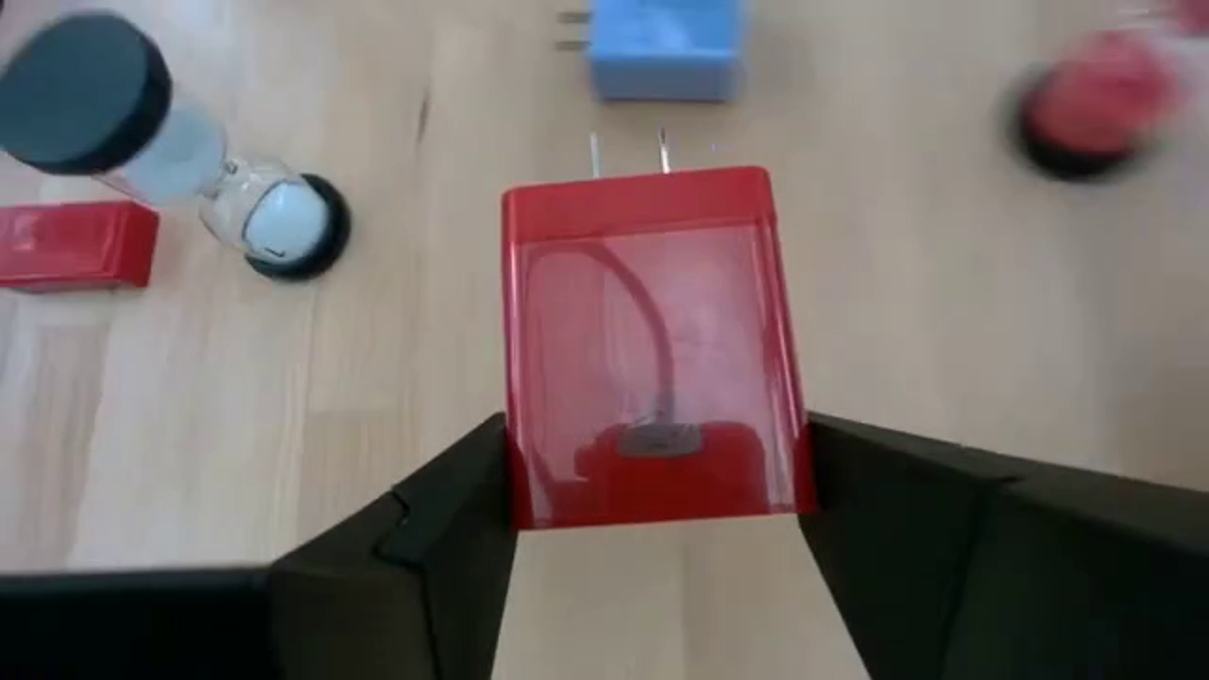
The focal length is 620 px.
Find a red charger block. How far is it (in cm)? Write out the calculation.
Location: (656, 418)
Edge pixels: (644, 177), (664, 520)
Size in the image = √((664 - 644)² + (520 - 177)²) = 344 px
Actual size ≈ 5.3 cm
Depth = focal length · actual size / size in the image = 620 · 5.3 / 344 = 9.6 cm
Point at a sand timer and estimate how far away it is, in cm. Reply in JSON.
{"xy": [102, 121], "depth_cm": 15.9}
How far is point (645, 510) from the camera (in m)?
0.089
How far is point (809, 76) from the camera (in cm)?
24.0
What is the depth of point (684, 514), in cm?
8.9
